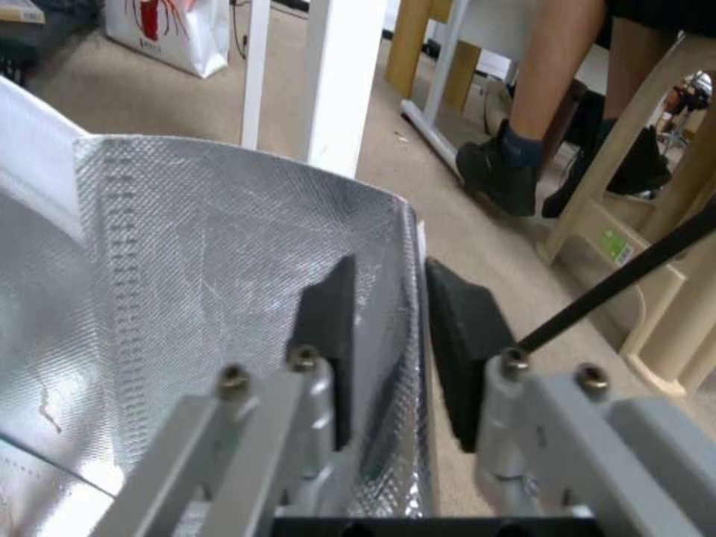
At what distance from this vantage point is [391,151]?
1.111m

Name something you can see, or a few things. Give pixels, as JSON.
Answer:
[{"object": "foil wall", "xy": [224, 246]}]

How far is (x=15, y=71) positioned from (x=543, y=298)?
1.110 metres

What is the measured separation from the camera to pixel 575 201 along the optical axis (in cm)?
84.0

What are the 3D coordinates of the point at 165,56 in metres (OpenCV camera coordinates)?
(-0.572, -0.482, 1.055)

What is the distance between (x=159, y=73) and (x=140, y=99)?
183mm

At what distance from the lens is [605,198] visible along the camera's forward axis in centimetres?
85.2

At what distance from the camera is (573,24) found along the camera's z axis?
764 mm

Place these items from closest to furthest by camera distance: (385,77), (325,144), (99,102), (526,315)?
(325,144), (526,315), (99,102), (385,77)

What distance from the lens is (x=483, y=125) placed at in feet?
5.825

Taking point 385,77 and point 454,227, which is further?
point 385,77

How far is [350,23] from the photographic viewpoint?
0.164m

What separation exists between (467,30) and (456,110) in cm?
59.4

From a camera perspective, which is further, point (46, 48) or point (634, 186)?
point (634, 186)

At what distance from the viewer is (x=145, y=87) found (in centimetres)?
92.0

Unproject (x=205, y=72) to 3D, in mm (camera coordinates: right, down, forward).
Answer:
(-471, -463, 1100)

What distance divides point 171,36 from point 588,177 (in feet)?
3.718

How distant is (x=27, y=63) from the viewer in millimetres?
706
